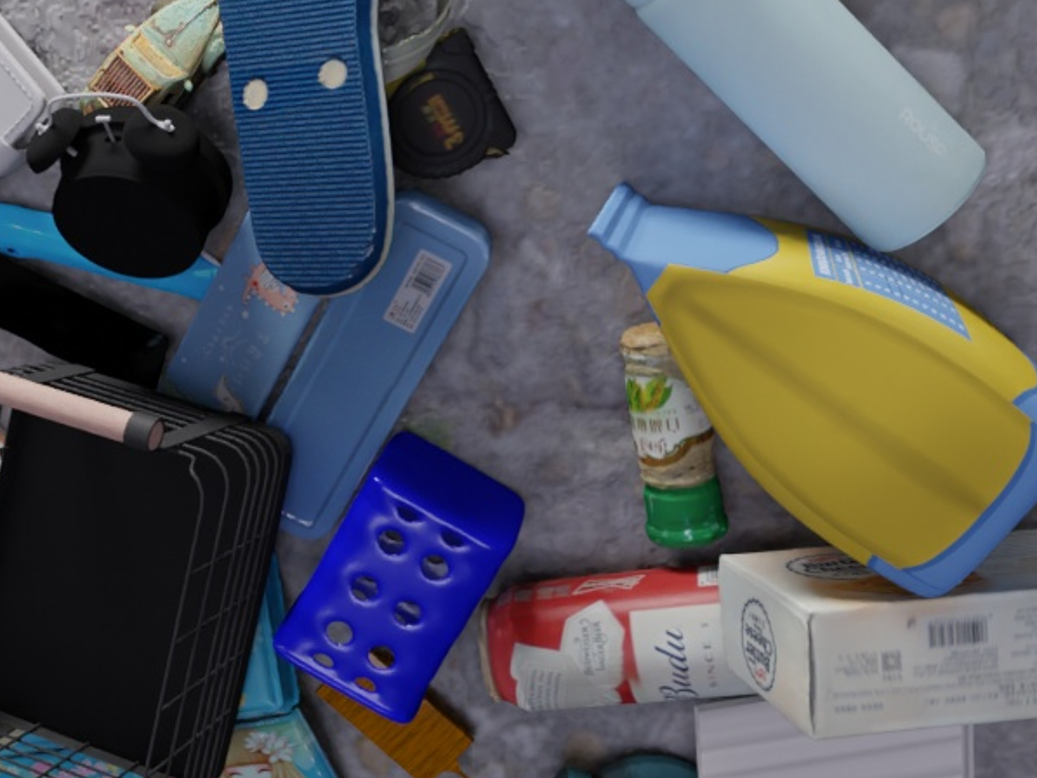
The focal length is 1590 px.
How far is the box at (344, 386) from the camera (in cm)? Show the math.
Edges: (469, 217), (287, 533)
Physical span ≈ 18.9 cm
Span in the image = √((469 − 287)² + (533 − 217)²) = 365 px
Distance from the camera = focal length × physical span ÷ span in the image = 1590 × 18.9 ÷ 365 = 82.3 cm
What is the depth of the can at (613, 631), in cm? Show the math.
Edges: (479, 645), (721, 630)
Physical span ≈ 12.4 cm
Span in the image = √((721 − 479)² + (645 − 630)²) = 242 px
Distance from the camera = focal length × physical span ÷ span in the image = 1590 × 12.4 ÷ 242 = 81.5 cm
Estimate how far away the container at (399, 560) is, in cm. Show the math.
Edges: (467, 463), (336, 690)
Physical span ≈ 13.7 cm
Span in the image = √((467 − 336)² + (690 − 463)²) = 262 px
Distance from the camera = focal length × physical span ÷ span in the image = 1590 × 13.7 ÷ 262 = 83.1 cm
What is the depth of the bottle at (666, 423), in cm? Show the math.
Edges: (653, 322), (688, 549)
Physical span ≈ 11.4 cm
Span in the image = √((688 − 653)² + (549 − 322)²) = 230 px
Distance from the camera = focal length × physical span ÷ span in the image = 1590 × 11.4 ÷ 230 = 78.8 cm
